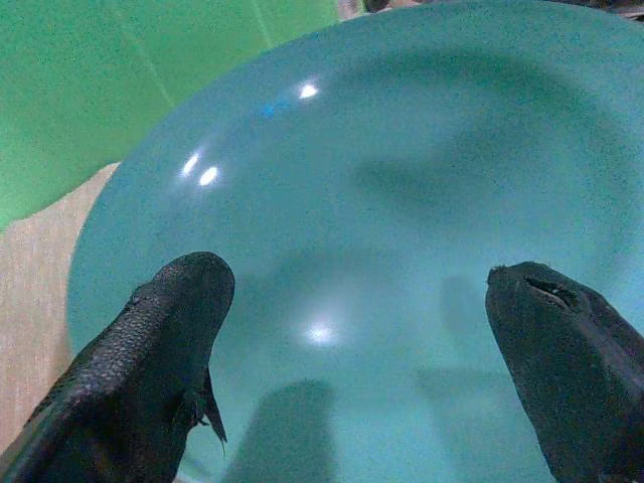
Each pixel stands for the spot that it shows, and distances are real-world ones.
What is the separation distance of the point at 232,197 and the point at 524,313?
13.6cm

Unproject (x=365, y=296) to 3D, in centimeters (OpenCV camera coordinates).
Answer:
(1.3, 1.8, 13.3)

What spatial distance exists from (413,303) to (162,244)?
0.345 ft

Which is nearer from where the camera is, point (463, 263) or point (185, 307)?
point (185, 307)

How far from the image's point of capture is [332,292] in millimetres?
137

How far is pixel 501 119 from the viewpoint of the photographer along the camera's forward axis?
0.156 m

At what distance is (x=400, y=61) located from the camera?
18.7 centimetres

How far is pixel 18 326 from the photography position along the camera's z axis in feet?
0.674

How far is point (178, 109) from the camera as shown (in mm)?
200

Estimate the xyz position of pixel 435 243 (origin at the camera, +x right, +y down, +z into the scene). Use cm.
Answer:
(3.7, 0.1, 13.8)

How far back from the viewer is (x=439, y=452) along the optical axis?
0.311 feet

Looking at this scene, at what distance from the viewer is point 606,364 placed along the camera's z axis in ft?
0.199

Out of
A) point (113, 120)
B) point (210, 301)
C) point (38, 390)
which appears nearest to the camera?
point (210, 301)

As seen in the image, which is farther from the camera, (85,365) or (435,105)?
(435,105)

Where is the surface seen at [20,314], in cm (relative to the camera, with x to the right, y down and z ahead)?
(-15.8, 3.8, 21.1)

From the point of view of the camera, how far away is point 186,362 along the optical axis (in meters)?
0.075

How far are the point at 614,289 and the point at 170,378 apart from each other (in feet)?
0.358

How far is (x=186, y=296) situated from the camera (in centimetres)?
7.6

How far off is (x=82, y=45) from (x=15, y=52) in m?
0.032

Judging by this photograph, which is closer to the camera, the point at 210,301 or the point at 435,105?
the point at 210,301

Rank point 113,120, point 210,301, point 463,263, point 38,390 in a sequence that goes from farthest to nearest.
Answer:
point 113,120, point 38,390, point 463,263, point 210,301

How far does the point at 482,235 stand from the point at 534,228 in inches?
0.62

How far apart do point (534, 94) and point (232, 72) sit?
0.138 meters
